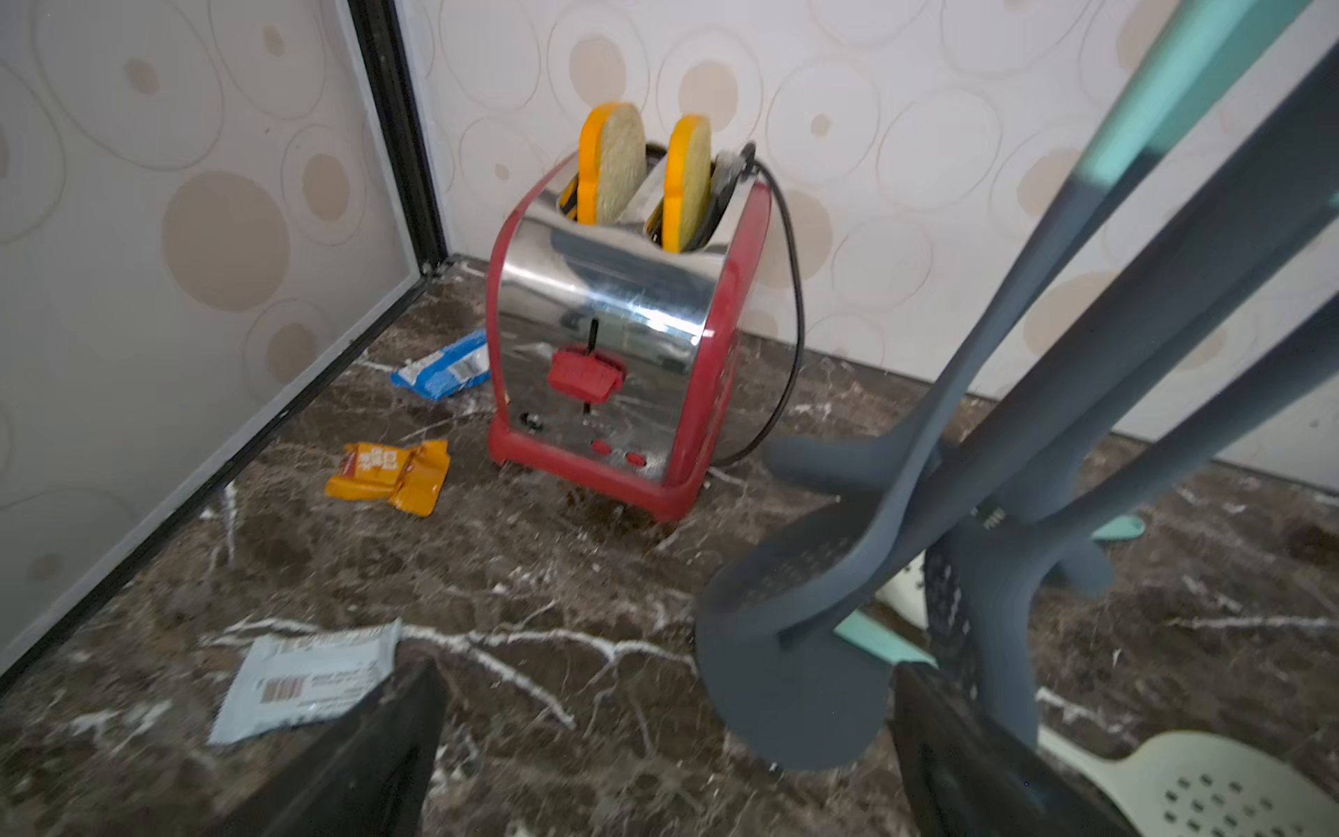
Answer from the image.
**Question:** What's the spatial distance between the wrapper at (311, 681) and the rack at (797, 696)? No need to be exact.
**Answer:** 30 cm

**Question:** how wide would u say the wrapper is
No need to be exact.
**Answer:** 5 cm

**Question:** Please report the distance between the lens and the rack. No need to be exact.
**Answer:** 31 cm

